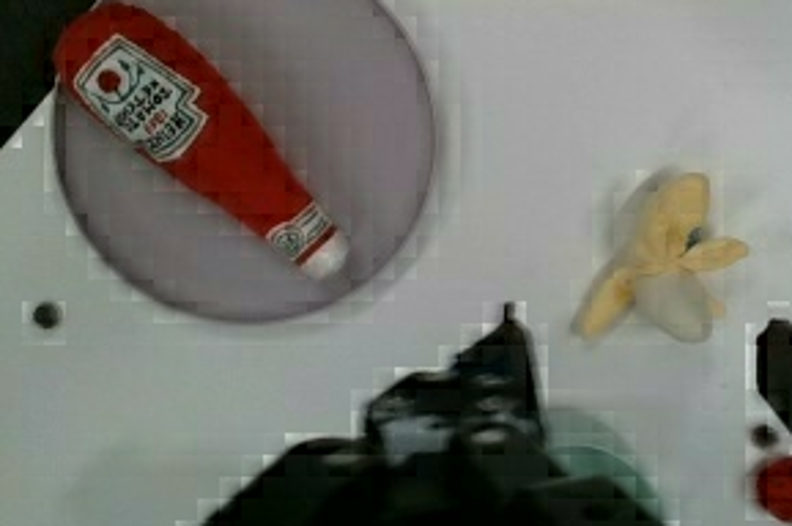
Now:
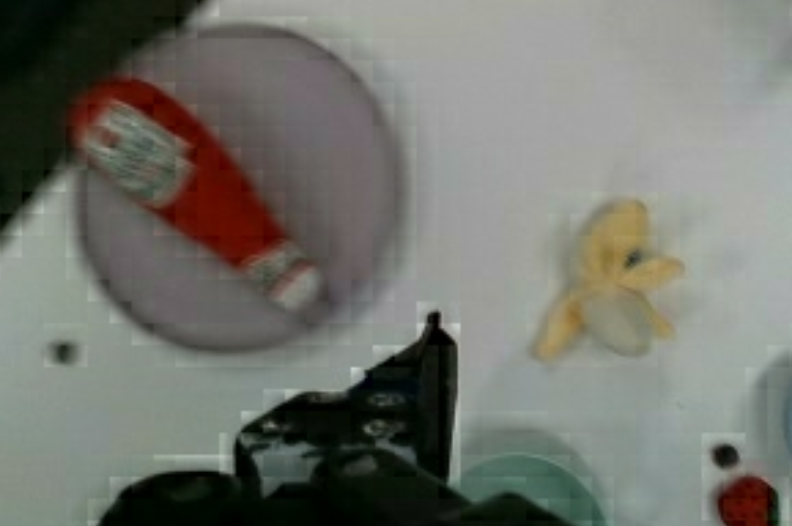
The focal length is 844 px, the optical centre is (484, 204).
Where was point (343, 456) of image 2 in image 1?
on the gripper
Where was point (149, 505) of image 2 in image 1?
on the gripper
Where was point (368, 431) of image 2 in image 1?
on the gripper
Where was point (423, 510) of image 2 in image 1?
on the gripper
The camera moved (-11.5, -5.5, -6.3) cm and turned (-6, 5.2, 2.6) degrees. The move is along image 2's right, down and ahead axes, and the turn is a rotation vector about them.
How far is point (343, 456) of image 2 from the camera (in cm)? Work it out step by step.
Same point in image 1: it moves with the camera, so can't triangulate
Depth by eye: about 10.1 cm
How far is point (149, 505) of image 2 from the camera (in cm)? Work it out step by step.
Same point in image 1: it moves with the camera, so can't triangulate
Depth by eye: about 9.1 cm
